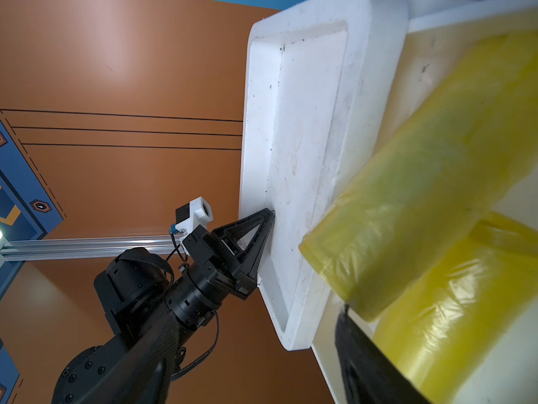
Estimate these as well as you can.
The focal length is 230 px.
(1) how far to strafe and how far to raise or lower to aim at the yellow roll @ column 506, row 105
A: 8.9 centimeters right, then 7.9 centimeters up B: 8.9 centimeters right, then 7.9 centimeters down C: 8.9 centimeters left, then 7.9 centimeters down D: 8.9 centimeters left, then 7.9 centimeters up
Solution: A
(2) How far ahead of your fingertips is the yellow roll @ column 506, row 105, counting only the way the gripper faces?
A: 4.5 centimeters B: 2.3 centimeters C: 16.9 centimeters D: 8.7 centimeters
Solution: B
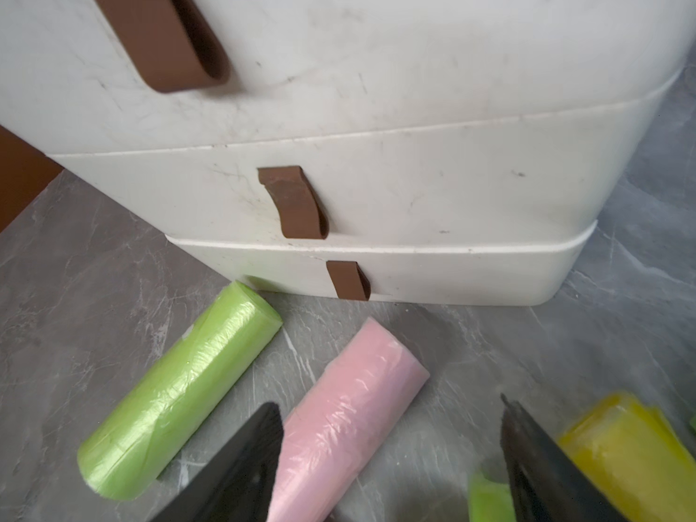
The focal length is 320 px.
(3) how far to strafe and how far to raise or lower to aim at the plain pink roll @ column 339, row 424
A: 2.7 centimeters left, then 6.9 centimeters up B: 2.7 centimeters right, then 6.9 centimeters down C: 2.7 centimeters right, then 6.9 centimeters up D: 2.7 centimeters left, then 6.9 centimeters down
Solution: D
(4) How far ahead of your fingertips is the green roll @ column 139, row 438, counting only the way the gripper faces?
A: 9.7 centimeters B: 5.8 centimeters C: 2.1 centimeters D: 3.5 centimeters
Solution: B
